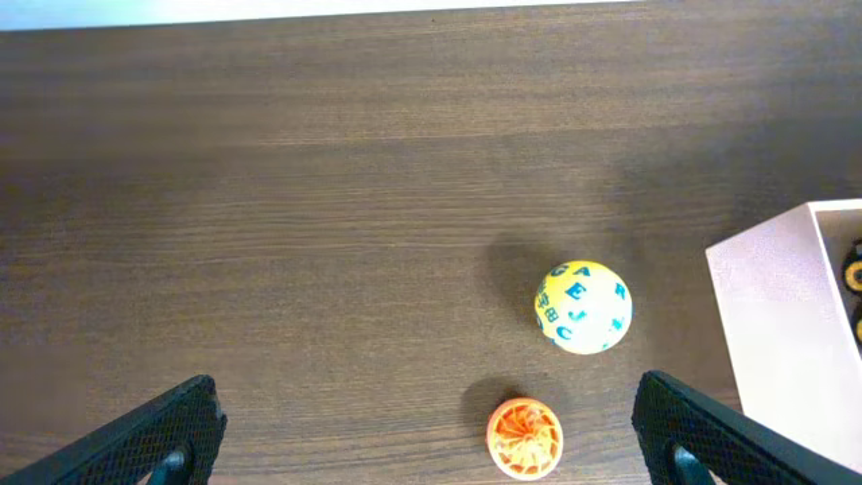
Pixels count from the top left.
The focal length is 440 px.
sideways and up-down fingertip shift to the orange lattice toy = 6.3 centimeters right, 17.4 centimeters down
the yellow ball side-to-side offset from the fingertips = 10.0 centimeters right
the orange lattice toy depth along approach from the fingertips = 14.1 centimeters
